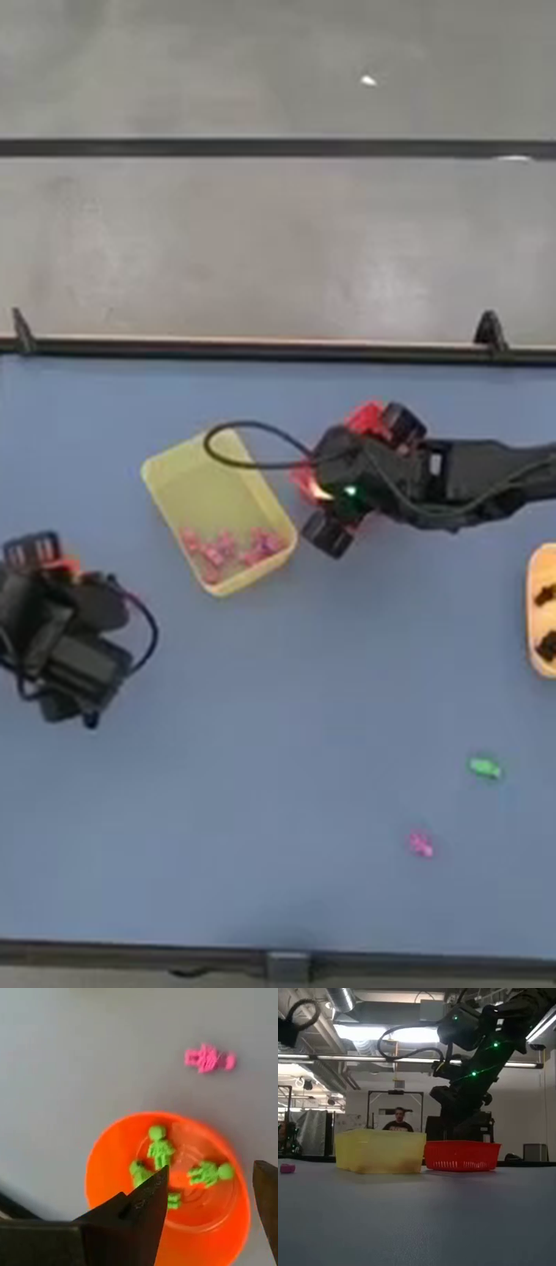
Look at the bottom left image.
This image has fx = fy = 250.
Depth ordering question: the orange bowl near x=107, y=1162 in front of the surface at x=43, y=1070 relative to the camera? True or false?
Answer:
true
Depth ordering question: the surface at x=82, y=1002 in front of the surface at x=275, y=1233 relative to the camera? True or false?
Answer:
false
Depth ordering question: the surface at x=133, y=1204 in front of the surface at x=3, y=1078 relative to the camera? True or false?
Answer:
true
Depth ordering question: the surface at x=164, y=1151 in front of the surface at x=9, y=1044 relative to the camera? True or false?
Answer:
true
